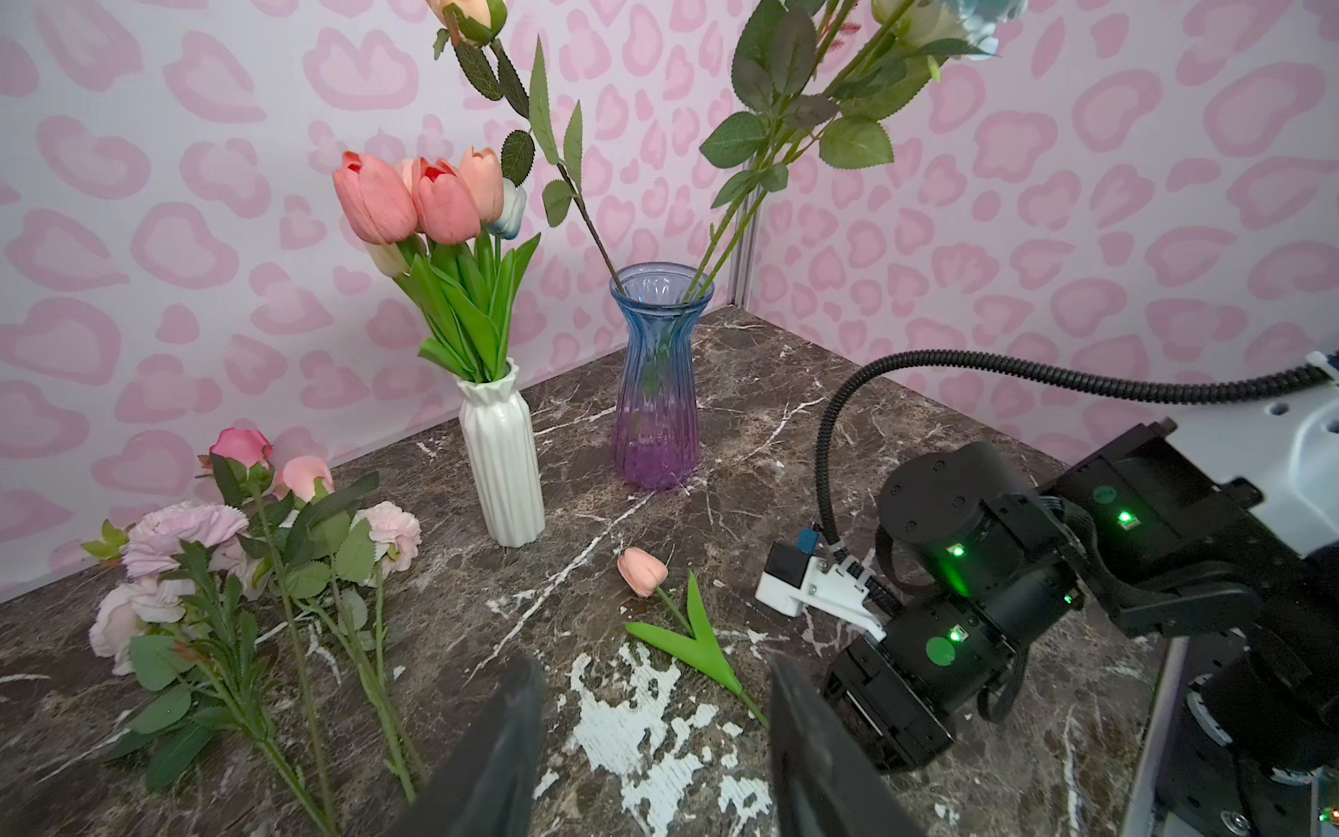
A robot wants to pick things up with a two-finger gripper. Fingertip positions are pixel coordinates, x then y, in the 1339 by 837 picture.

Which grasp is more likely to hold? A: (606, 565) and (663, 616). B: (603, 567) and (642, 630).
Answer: A

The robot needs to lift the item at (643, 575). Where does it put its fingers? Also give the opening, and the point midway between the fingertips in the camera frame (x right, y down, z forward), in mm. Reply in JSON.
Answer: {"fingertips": [[606, 563], [675, 607]], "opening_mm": 79, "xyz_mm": [-14, 148, 443]}

